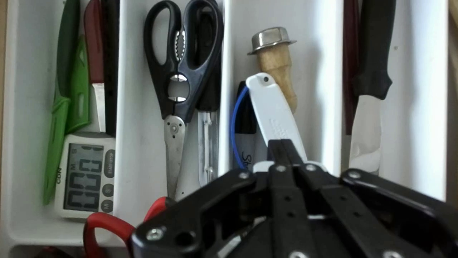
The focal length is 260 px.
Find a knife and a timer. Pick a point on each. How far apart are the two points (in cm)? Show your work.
Knife: pixel (369, 125), depth ≈ 23.7 cm
Timer: pixel (86, 175), depth ≈ 25.2 cm
Difference across the image ≈ 26.8 cm
Depth difference = 25.2 - 23.7 = 1.5 cm
Straight-line distance = √(difference across the image² + depth difference²) = √(26.8² + 1.5²) = 26.8 cm
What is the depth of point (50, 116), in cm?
26.0
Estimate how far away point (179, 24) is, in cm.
25.2
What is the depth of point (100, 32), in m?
0.259
